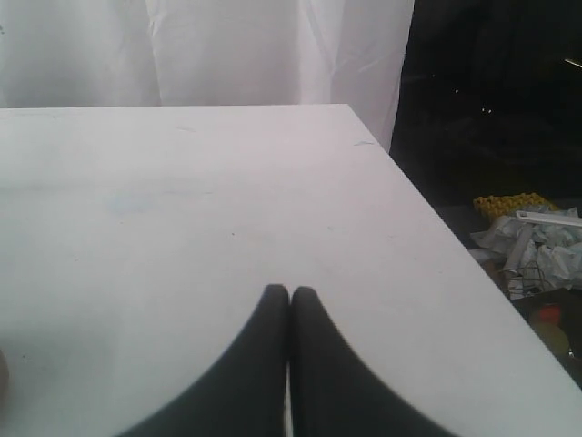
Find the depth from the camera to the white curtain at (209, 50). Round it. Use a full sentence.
In this image, the depth of the white curtain at (209, 50) is roughly 77 centimeters.

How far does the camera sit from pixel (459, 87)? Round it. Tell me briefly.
Pixel (459, 87) is at a depth of 231 centimeters.

